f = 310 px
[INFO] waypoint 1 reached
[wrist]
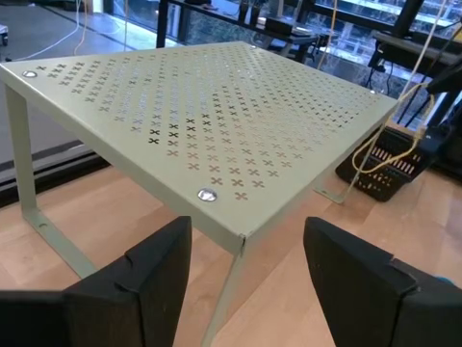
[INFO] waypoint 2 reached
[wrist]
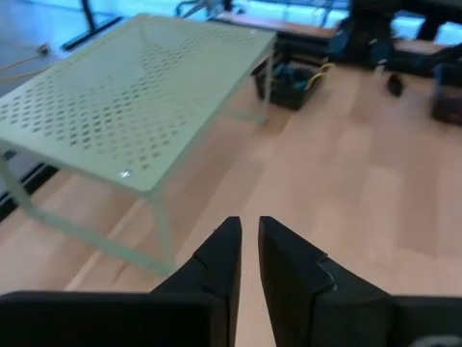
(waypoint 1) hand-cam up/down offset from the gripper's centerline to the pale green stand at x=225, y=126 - 1.4 centimeters up
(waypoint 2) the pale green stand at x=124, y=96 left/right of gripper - Left
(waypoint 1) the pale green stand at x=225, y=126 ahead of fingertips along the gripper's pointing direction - 12.0 centimeters
